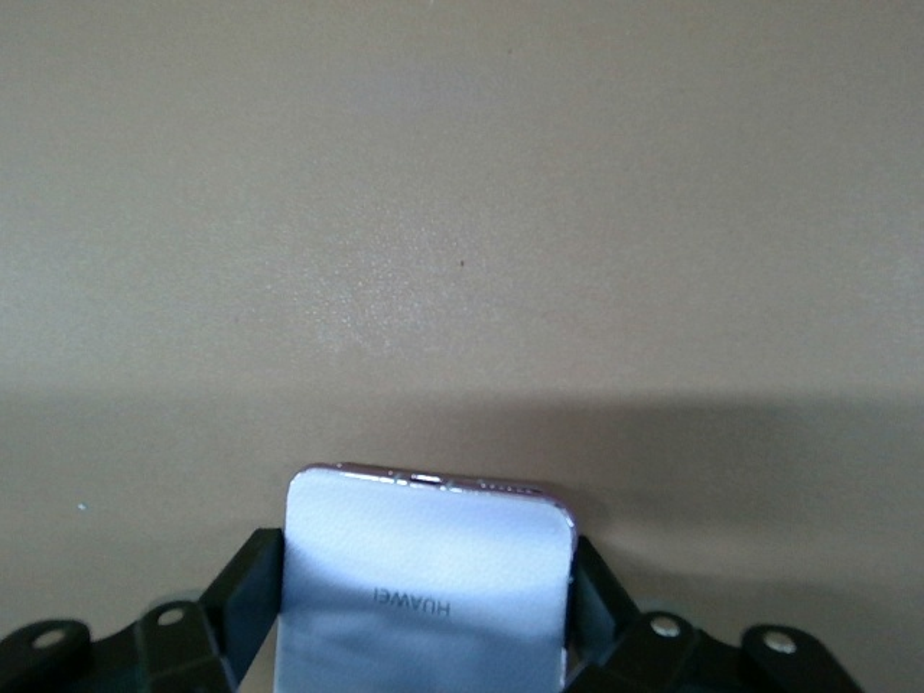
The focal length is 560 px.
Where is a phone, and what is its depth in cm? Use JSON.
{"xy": [425, 581], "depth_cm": 13.3}
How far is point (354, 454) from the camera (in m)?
0.156
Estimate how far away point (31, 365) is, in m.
0.171
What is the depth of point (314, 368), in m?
0.159
